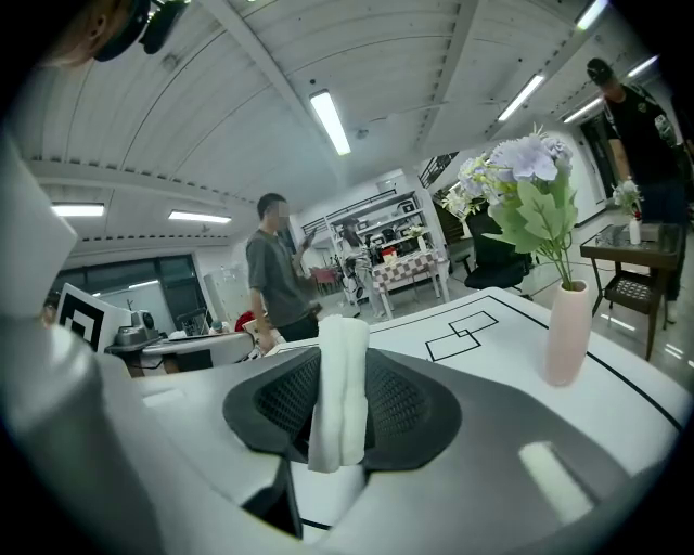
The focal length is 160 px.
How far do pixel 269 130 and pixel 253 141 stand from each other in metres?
0.263

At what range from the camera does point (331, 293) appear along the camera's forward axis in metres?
5.121

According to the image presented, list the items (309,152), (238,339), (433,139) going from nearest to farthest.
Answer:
(238,339), (309,152), (433,139)

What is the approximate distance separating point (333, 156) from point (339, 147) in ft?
1.766

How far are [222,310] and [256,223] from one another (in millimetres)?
2389

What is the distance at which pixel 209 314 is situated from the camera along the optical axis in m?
3.447

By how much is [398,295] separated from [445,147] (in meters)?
3.542

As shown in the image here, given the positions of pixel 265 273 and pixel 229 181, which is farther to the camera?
pixel 229 181

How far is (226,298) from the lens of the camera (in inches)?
135.50

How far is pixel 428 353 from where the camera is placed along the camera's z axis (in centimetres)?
28.3

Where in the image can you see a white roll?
(337, 378)

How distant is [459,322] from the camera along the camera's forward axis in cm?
33.2

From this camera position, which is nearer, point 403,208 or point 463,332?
point 463,332

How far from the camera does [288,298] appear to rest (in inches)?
36.76

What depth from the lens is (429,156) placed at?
303.1 centimetres

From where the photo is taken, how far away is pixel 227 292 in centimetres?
353.0

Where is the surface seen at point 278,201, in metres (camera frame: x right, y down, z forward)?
(-0.439, -0.461, 0.972)

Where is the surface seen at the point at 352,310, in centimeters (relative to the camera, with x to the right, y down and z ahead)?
(13.9, 75.5, 314.4)
